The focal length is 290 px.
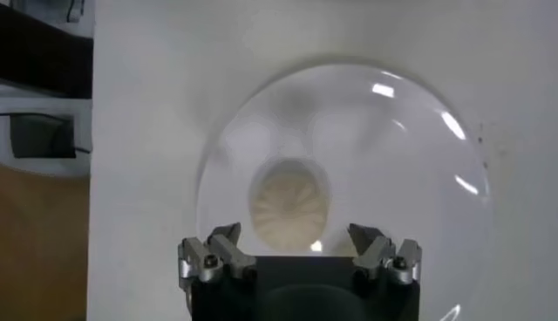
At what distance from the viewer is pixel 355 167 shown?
312 mm

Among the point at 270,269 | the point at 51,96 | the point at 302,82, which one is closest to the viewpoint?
the point at 270,269

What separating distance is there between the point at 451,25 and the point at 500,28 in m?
0.060

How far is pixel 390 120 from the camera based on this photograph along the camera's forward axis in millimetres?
309

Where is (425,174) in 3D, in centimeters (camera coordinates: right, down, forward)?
(15.9, 1.4, 31.4)

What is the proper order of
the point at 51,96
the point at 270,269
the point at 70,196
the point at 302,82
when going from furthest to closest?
the point at 70,196
the point at 51,96
the point at 302,82
the point at 270,269

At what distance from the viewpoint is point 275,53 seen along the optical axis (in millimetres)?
314

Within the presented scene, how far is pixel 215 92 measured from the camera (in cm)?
30.9

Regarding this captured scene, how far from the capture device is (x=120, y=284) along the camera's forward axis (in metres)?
0.296

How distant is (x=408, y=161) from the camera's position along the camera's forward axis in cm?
31.4

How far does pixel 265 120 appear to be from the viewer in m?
0.294

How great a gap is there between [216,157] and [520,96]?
35.3cm

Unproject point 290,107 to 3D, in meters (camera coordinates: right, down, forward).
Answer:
(0.009, -0.056, 0.296)

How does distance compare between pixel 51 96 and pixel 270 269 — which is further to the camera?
pixel 51 96

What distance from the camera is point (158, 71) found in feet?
1.005

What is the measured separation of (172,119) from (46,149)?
70.1 cm

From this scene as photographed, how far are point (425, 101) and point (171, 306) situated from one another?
0.343m

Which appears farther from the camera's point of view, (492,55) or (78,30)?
(78,30)

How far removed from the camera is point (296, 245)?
307mm

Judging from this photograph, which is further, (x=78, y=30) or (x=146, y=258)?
(x=78, y=30)

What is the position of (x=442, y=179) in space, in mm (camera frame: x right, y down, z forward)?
(176, 19, 313)

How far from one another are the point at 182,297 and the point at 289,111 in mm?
225

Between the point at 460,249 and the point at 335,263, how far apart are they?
0.752ft
